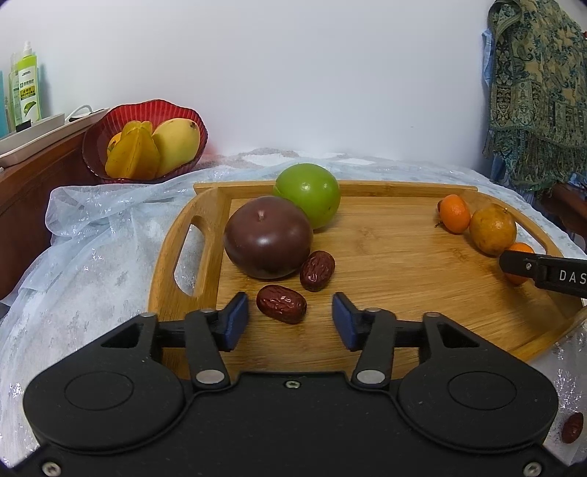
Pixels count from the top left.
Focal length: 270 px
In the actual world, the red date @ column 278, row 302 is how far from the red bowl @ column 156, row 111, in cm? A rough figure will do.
46 centimeters
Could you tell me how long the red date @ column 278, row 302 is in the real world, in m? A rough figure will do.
0.03 meters
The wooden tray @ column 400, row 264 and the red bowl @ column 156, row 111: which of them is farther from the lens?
the red bowl
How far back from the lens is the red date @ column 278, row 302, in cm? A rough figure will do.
16 centimeters
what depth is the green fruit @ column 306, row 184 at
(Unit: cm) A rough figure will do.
22 centimeters
